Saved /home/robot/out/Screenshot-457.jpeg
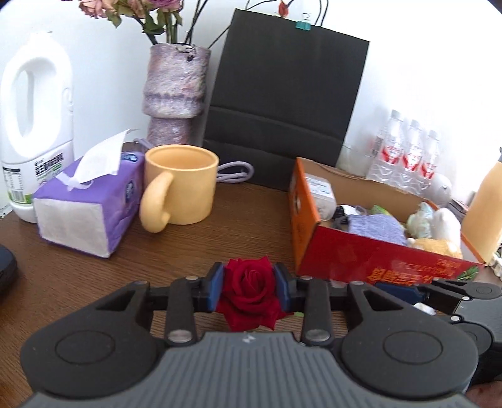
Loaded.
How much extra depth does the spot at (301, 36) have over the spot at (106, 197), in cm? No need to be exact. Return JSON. {"value_cm": 14}
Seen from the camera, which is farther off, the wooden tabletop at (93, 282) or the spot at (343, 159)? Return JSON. {"value": "spot at (343, 159)"}
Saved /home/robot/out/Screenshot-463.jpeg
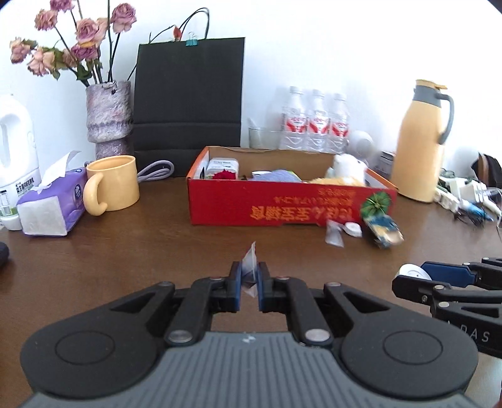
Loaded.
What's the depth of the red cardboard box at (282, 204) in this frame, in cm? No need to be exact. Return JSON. {"value_cm": 33}
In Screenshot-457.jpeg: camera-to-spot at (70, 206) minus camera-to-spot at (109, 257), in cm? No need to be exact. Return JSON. {"value_cm": -4}
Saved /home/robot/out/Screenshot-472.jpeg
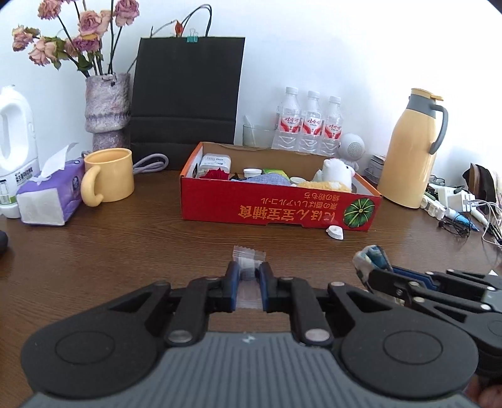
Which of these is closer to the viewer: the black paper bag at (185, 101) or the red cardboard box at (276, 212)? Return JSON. {"value": "red cardboard box"}
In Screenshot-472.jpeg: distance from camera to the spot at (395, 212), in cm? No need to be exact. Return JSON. {"value_cm": 49}
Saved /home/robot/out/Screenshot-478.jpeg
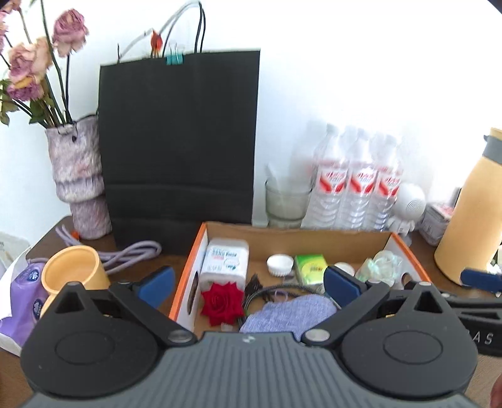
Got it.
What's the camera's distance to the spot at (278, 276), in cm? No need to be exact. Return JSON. {"value_cm": 36}
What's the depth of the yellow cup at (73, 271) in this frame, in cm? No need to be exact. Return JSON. {"value_cm": 27}
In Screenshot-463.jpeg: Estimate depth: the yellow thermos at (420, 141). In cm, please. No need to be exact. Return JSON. {"value_cm": 44}
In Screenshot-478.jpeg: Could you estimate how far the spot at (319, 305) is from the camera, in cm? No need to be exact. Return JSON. {"value_cm": 25}
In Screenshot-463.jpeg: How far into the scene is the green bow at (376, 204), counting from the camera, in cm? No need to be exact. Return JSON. {"value_cm": 34}
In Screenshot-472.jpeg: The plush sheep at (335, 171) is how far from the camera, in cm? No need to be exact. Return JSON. {"value_cm": 40}
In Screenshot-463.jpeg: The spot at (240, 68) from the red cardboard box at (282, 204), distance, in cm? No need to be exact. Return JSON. {"value_cm": 33}
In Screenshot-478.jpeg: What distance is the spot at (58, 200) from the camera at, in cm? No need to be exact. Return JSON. {"value_cm": 48}
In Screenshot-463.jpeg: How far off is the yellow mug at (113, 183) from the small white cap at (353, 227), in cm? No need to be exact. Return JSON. {"value_cm": 39}
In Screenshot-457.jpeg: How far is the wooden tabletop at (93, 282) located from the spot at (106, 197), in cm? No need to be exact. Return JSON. {"value_cm": 8}
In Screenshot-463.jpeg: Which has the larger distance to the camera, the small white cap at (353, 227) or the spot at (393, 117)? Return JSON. {"value": "spot at (393, 117)"}
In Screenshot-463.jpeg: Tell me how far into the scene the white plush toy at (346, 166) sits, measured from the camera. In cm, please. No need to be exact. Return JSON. {"value_cm": 38}
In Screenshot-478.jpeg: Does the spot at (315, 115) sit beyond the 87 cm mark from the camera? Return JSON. {"value": false}
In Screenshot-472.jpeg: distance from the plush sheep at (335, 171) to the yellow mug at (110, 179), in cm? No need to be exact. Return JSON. {"value_cm": 40}
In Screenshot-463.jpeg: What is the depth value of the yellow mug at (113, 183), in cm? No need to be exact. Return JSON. {"value_cm": 34}
